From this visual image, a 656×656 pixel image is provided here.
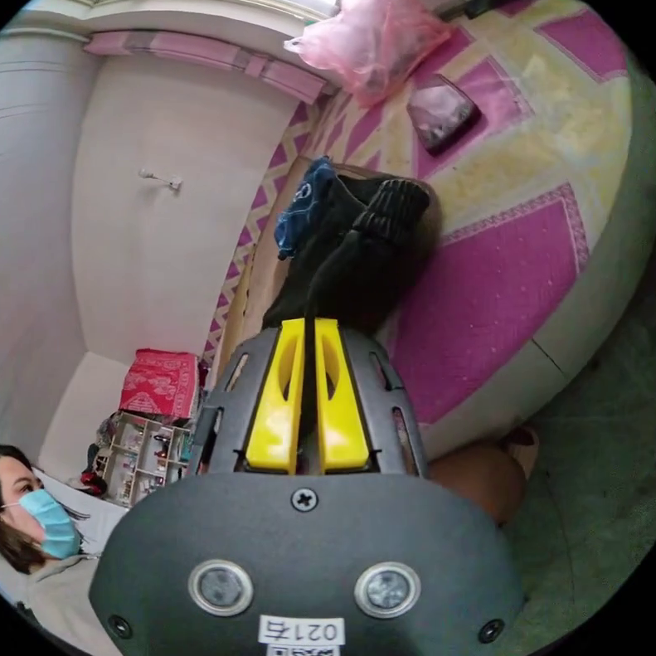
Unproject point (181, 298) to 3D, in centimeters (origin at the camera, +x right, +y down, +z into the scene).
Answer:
(-289.2, -55.9, 407.5)

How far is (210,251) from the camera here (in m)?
3.62

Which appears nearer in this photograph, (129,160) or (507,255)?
(507,255)

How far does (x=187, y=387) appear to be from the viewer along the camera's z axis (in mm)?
4548

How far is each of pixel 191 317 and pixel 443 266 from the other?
5083 mm

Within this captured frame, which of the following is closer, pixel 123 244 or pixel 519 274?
pixel 519 274

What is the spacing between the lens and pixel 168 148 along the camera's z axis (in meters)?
2.37

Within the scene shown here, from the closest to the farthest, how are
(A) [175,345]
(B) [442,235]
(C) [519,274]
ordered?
(C) [519,274], (B) [442,235], (A) [175,345]

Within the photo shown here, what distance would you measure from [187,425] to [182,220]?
4193mm

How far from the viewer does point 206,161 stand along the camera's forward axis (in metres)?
2.68

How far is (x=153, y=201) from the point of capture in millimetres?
2816

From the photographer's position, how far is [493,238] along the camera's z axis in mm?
237

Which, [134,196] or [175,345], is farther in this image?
[175,345]

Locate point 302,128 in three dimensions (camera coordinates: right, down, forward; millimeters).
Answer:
(-324, -2862, 2655)

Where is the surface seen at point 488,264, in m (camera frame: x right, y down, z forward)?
(0.193, -0.073, 0.241)

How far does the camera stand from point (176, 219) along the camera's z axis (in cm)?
311.6

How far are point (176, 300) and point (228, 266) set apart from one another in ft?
4.51

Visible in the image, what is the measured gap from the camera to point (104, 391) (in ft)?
12.98

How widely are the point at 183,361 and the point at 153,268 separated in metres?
2.29

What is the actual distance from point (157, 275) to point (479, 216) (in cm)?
487.1

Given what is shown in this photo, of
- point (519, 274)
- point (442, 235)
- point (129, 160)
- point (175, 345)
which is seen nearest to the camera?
point (519, 274)

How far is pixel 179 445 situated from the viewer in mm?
4211

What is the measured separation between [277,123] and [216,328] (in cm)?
402.0
